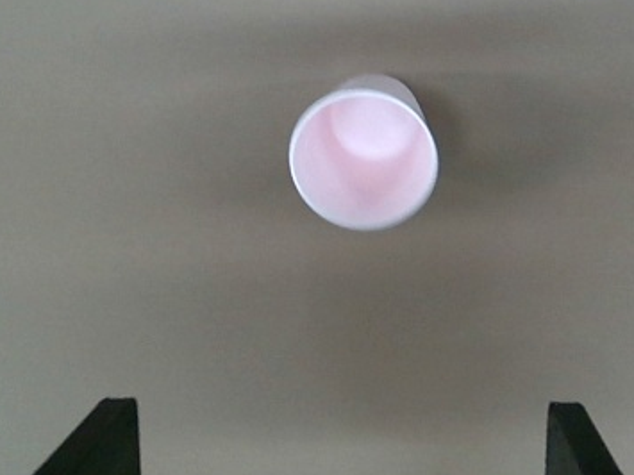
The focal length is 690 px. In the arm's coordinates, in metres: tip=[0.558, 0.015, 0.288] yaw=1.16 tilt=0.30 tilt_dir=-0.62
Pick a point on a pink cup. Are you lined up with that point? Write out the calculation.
Pink cup: at (361, 149)
Going straight down, the gripper lands at: (400, 86)
Offset right in the picture ≈ -0.024 m
Offset up in the picture ≈ -0.037 m
Picture right, in the arm's axes = (cos(yaw), sin(yaw)) = (cos(1.16), sin(1.16)) = (0.399, 0.917)
Picture up, in the arm's axes = (-sin(yaw), cos(yaw)) = (-0.917, 0.399)
Move = offset right · picture right + offset up · picture up = -0.024 · (0.399, 0.917) + (-0.037) · (-0.917, 0.399) = (0.024, -0.037) m
Target = tip + move = (0.558, 0.015) + (0.024, -0.037) = (0.582, -0.022) m
Length of the move = √(0.024² + (-0.037)²) = 0.044 m
Lined up (within 0.02 m)? 0.044 ≥ 0.02, so no
